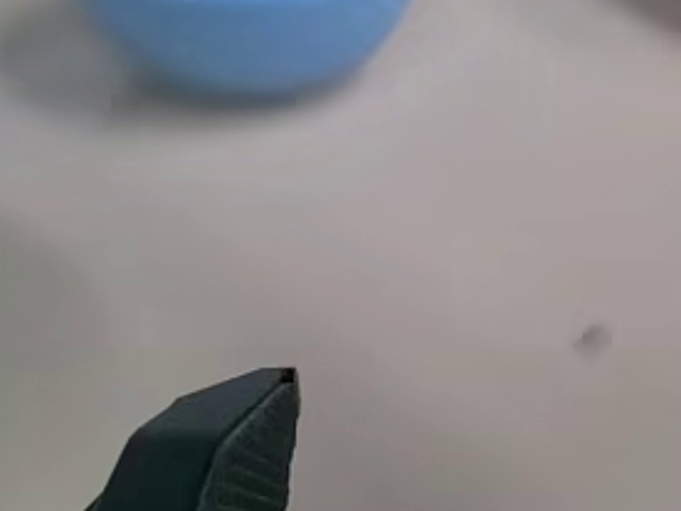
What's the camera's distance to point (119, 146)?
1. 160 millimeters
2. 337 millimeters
2

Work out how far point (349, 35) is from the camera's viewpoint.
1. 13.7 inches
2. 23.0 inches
1

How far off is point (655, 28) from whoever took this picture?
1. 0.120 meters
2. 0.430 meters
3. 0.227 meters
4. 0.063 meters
2

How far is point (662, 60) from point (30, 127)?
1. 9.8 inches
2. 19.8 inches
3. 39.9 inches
1

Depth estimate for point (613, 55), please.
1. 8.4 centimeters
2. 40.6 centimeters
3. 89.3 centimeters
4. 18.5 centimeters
2

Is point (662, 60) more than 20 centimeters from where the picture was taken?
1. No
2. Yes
2

